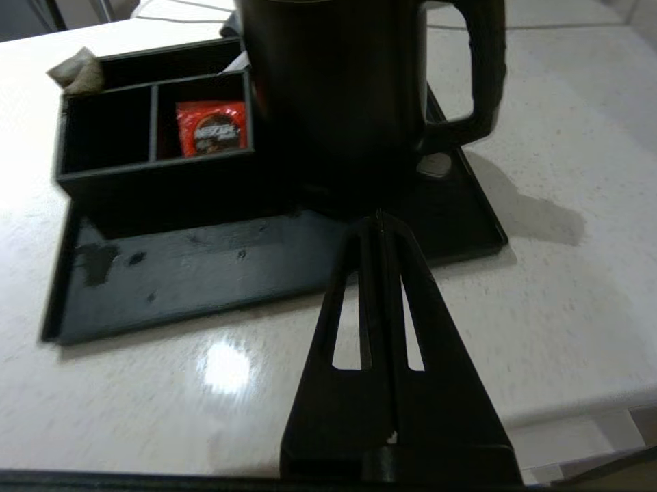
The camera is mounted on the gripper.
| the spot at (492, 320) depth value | 0.313 metres. |
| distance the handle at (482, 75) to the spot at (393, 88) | 0.056 metres. |
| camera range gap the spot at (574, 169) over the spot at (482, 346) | 0.082 metres. |
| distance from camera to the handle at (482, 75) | 0.272 metres. |
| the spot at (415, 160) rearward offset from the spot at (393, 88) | 0.073 metres. |
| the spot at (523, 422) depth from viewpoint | 0.279 metres. |
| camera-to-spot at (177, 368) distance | 0.310 metres. |
